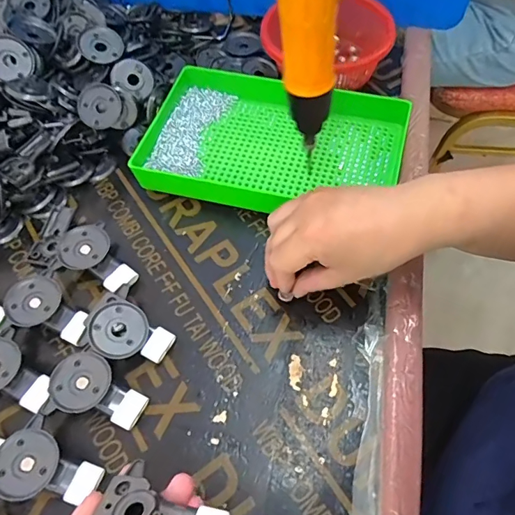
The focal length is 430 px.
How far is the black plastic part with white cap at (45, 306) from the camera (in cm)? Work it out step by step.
Opposite edges: (5, 293), (86, 320)
Physical size: about 7.0 cm
Size in pixels = sqrt((86 - 5)^2 + (320 - 293)^2) = 85 px
Distance from the camera = focal length * physical size / size in pixels = 430 * 7.0 / 85 = 35.4 cm
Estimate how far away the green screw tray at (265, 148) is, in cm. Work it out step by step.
Opposite edges: (149, 125), (401, 166)
Physical size: about 25.7 cm
Size in pixels = sqrt((401 - 149)^2 + (166 - 125)^2) = 255 px
Distance from the camera = focal length * physical size / size in pixels = 430 * 25.7 / 255 = 43.3 cm
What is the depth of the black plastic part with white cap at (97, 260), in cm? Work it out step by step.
Opposite edges: (71, 229), (117, 292)
Physical size: about 6.9 cm
Size in pixels = sqrt((117 - 71)^2 + (292 - 229)^2) = 78 px
Distance from the camera = focal length * physical size / size in pixels = 430 * 6.9 / 78 = 38.0 cm
